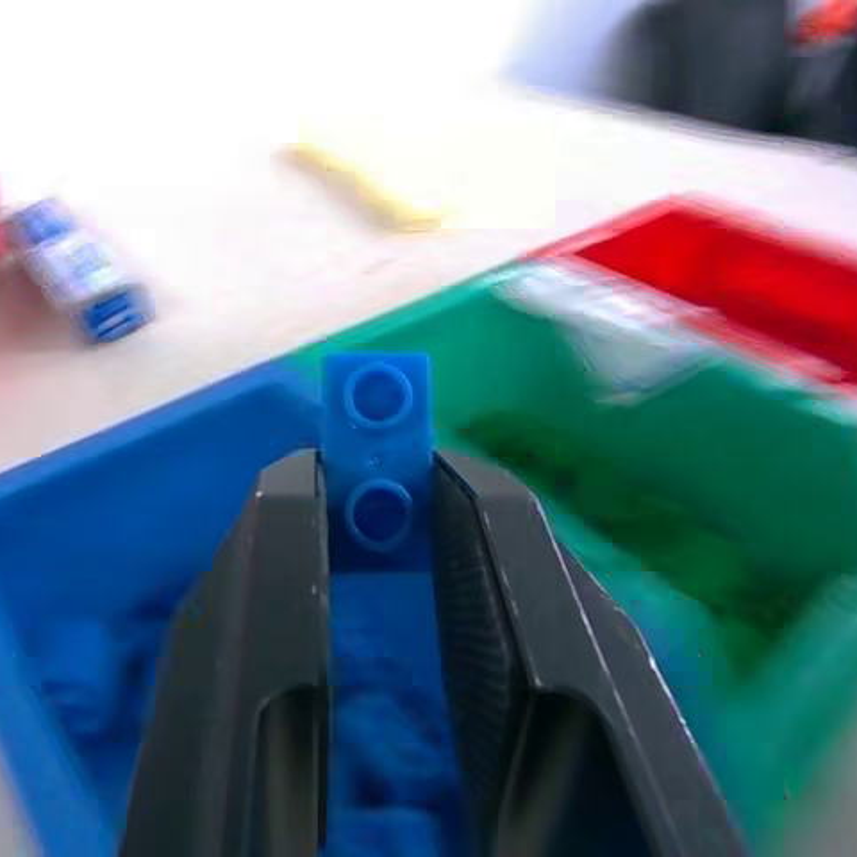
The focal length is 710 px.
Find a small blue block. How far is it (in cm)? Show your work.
Location: (375, 393)
Opposite edges: (377, 354), (377, 568)
Apparent size = 568 - 354 = 214 px
Actual size ≈ 2.8 cm
Depth = focal length * actual size / apparent size = 710 * 2.8 / 214 = 9.3 cm
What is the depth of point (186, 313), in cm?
40.7
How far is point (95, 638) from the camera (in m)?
0.199
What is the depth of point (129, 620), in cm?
20.8
